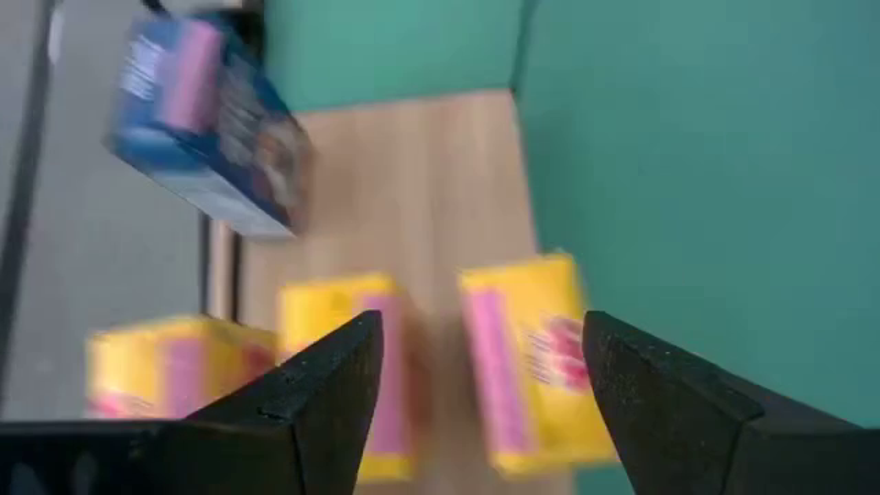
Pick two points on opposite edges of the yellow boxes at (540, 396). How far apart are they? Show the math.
Real span ≈ 6.8 cm
Endpoints: (514, 264), (555, 469)
Span in pixels = √((555 − 514)² + (469 − 264)²) = 209 px
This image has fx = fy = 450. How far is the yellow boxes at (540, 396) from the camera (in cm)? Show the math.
Distance from the camera = focal length × real span / span in pixels = 450 × 6.8 / 209 = 14.6 cm
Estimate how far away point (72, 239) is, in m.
1.297
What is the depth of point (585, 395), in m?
0.145
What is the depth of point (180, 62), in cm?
19.3
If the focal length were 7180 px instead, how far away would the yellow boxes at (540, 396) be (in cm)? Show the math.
Distance from the camera = focal length × real span / span in pixels = 7180 × 6.8 / 209 = 233.6 cm
